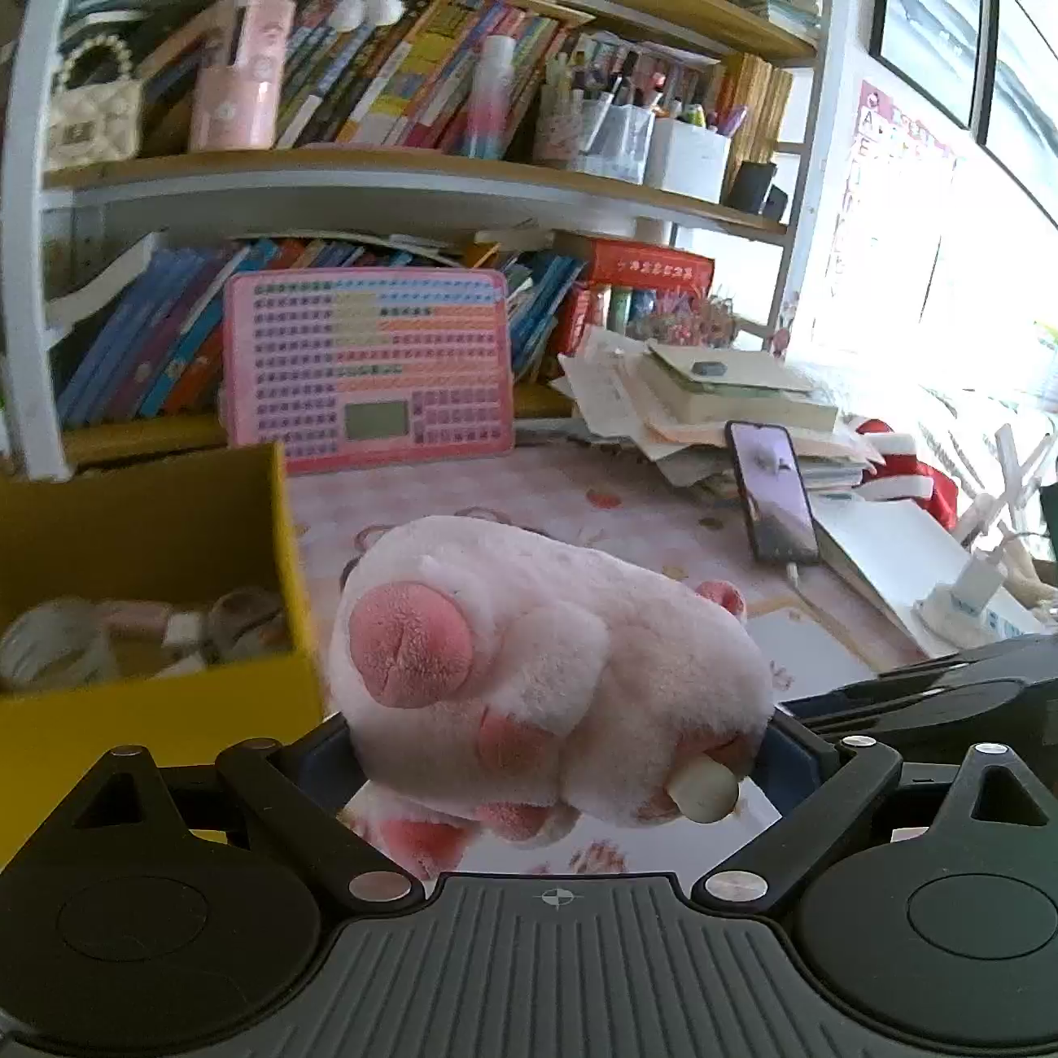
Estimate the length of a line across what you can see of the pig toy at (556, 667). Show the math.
Actual span: about 7.9 cm
Edges: (343, 716), (743, 625)
Span in the image = sqrt((743 - 343)^2 + (716 - 625)^2) = 410 px
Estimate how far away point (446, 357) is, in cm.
62.3
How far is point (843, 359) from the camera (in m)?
1.292
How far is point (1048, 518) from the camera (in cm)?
12.1
